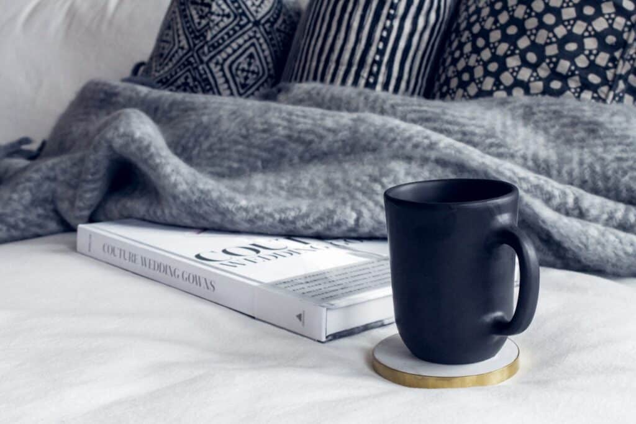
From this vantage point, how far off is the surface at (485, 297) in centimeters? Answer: 69.7
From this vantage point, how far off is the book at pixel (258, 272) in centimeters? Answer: 86.0
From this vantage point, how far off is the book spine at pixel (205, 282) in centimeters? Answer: 88.0
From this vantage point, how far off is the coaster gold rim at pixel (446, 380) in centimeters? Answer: 69.8
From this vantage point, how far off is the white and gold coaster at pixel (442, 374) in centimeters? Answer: 70.3
